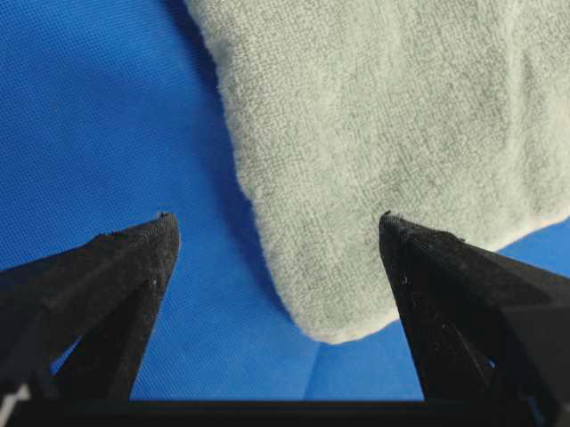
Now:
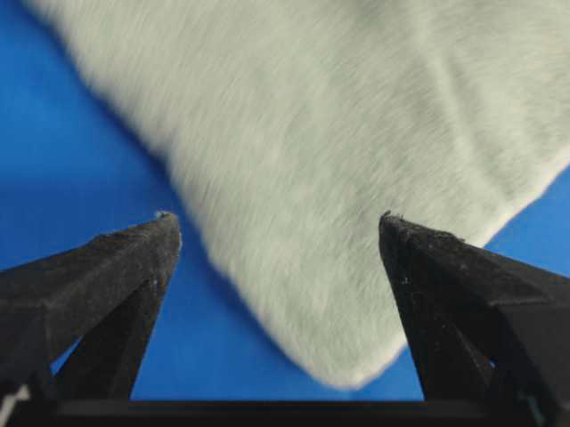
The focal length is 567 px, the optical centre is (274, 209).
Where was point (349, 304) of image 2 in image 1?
[358, 267]
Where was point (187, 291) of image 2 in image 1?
[196, 205]
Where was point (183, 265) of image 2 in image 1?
[201, 178]
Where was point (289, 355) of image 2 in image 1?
[283, 299]
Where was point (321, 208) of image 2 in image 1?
[358, 165]
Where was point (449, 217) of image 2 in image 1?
[476, 214]
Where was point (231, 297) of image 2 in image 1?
[237, 225]
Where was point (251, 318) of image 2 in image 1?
[251, 251]
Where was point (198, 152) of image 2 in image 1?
[256, 68]
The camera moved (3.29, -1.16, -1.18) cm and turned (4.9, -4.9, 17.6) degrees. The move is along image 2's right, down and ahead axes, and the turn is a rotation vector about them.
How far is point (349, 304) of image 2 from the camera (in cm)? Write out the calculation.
Same point in image 1: (358, 267)
Lens distortion: small
Without the rotation = (358, 267) rotated by (-4.9, 4.9, -17.6) degrees = (430, 281)
Shift in x = 430 − 349 = 81 px
Pixels from centre = 430 − 274 = 156 px
Depth = (focal length × move right − pixels from centre × move ahead) ÷ shift = (567 × 3.29 − 156 × (-1.18)) ÷ 81 = (1865.43 − (-184.08)) ÷ 81 = 2049.51 ÷ 81 = 25.3 cm
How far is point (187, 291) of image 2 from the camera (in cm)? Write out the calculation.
Same point in image 1: (196, 205)
Lens distortion: small
Without the rotation = (196, 205) rotated by (-4.9, 4.9, -17.6) degrees = (254, 269)
Shift in x = 254 − 187 = 67 px
Pixels from centre = 254 − 274 = -20 px
Depth = (focal length × move right − pixels from centre × move ahead) ÷ shift = (567 × 3.29 − (-20) × (-1.18)) ÷ 67 = (1865.43 − 23.6) ÷ 67 = 1841.83 ÷ 67 = 27.5 cm
